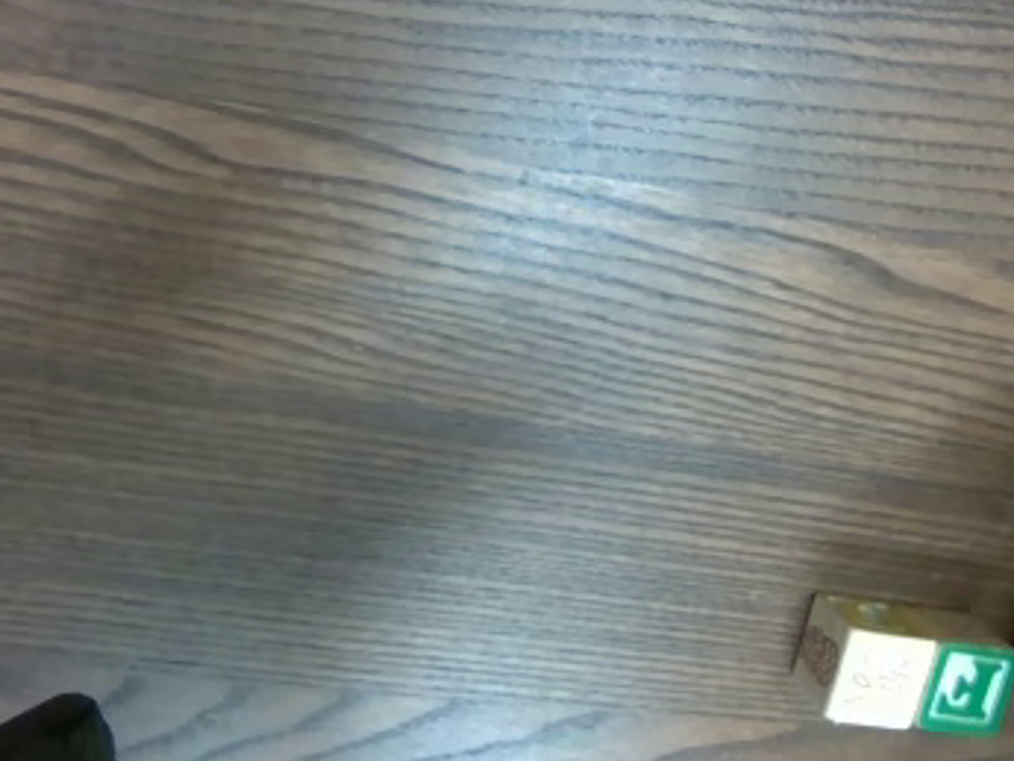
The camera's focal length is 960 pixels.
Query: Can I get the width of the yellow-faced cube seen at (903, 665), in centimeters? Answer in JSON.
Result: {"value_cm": 4.0}
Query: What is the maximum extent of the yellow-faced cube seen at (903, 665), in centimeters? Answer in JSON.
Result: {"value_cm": 6.6}
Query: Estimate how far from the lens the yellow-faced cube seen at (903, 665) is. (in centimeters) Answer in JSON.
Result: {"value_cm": 29.1}
